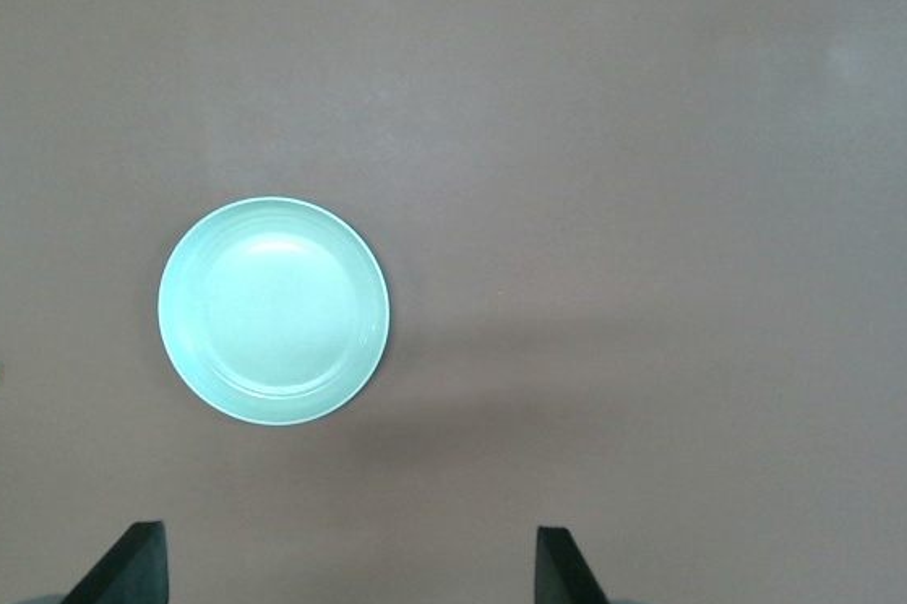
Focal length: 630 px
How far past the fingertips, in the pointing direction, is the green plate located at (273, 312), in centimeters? About 40.1 centimeters
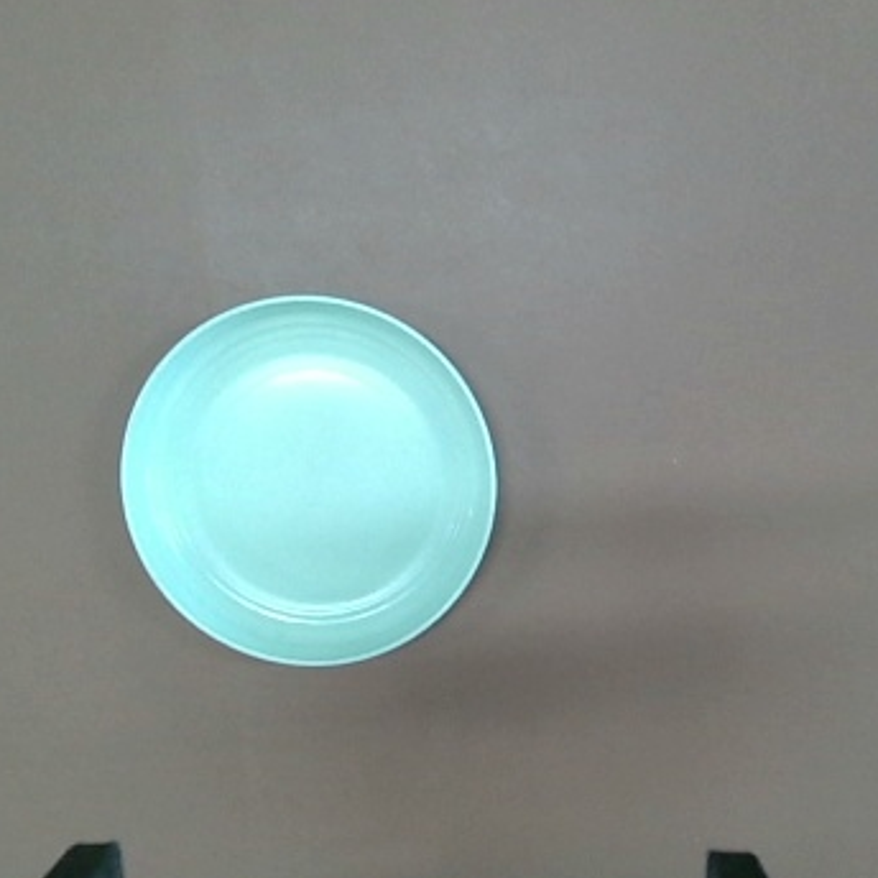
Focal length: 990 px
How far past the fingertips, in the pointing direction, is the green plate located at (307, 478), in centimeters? About 38.6 centimeters
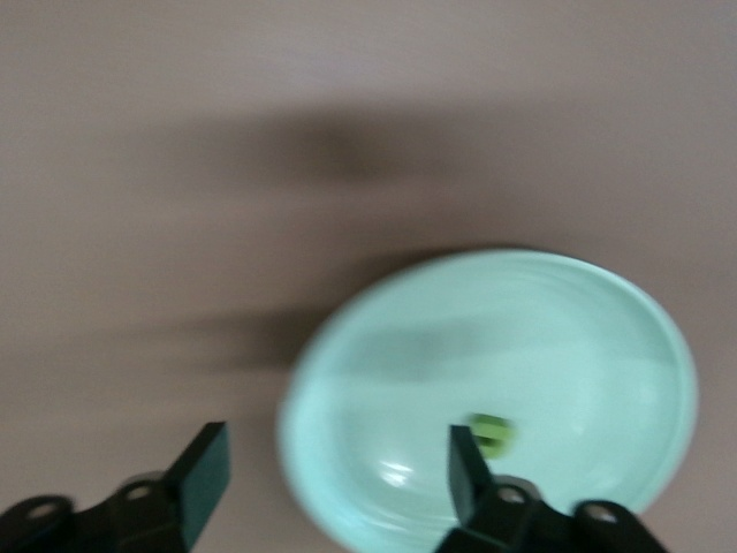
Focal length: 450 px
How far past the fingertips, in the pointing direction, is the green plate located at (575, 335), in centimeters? About 5.6 centimeters
